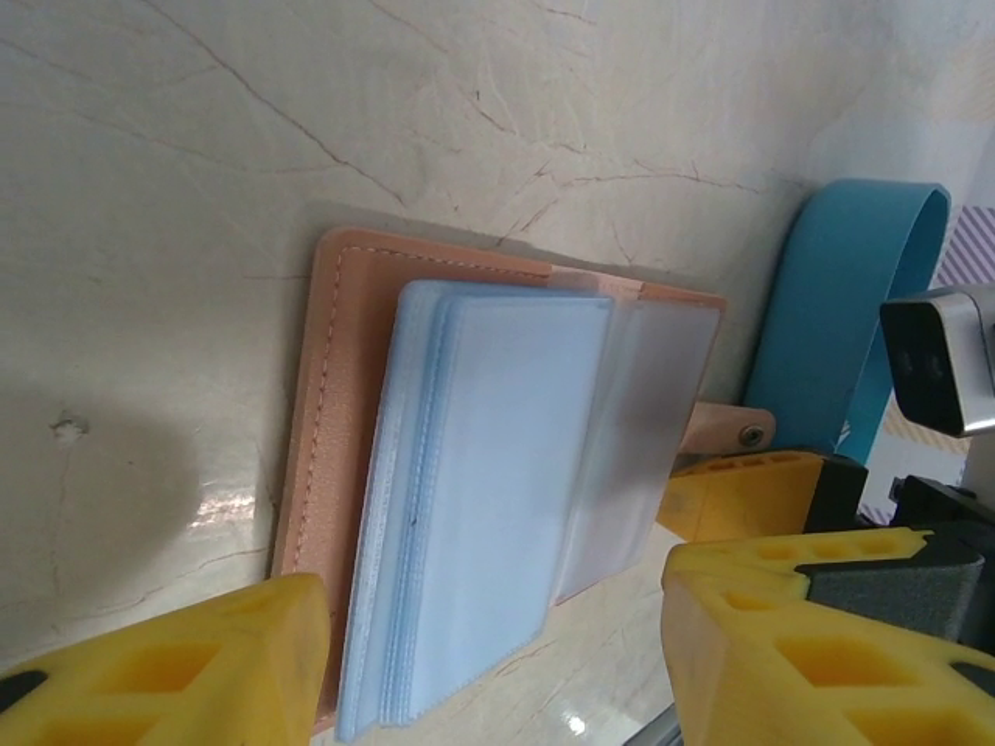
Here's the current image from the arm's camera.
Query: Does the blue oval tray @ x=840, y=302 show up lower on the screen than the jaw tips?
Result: no
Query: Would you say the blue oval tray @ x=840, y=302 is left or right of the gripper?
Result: right
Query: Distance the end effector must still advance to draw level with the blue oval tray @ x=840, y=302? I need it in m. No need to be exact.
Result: around 0.16 m
